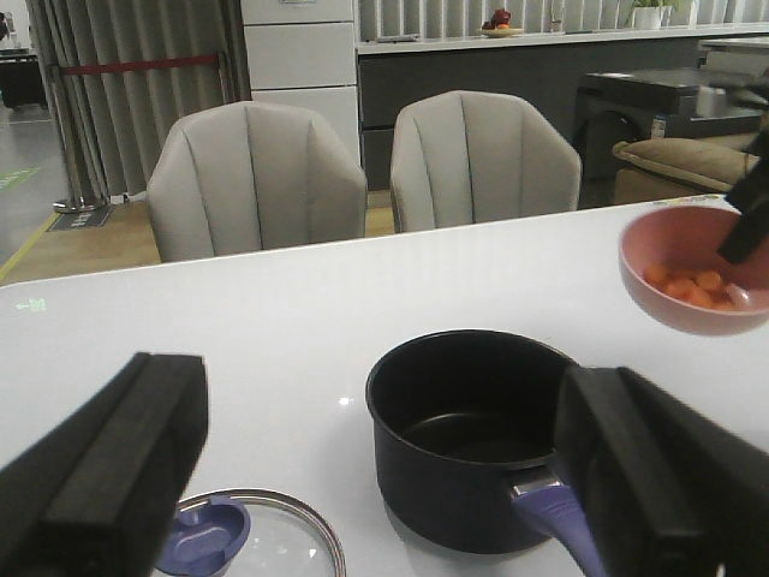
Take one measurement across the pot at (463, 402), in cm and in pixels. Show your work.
Actual size ≈ 17.1 cm
Edge pixels: (463, 330), (495, 553)
Apparent size = sqrt((495 - 463)^2 + (553 - 330)^2) = 225 px
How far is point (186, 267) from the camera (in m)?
0.87
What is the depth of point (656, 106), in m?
1.90
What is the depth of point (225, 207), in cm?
127.6
